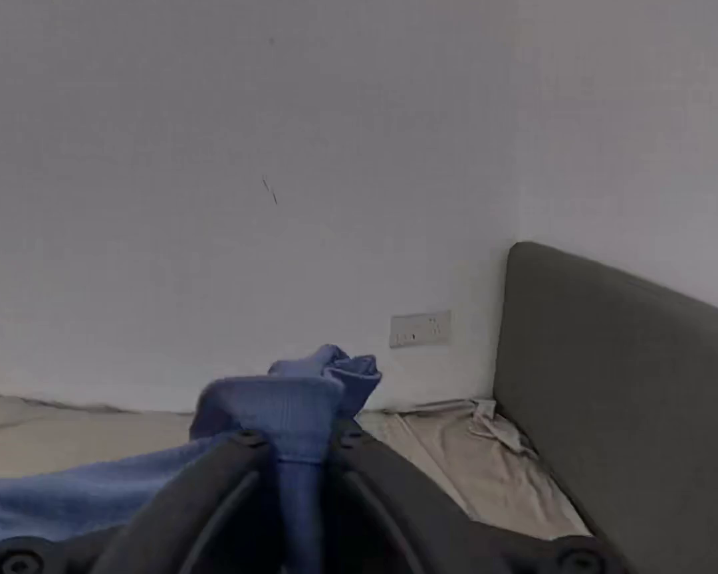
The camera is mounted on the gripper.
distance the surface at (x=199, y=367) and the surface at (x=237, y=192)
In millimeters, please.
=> 499 mm
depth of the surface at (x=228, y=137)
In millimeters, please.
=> 829 mm
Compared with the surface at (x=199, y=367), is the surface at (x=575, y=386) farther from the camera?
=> no
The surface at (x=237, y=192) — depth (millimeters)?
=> 872 mm
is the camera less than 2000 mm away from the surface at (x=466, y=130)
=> yes
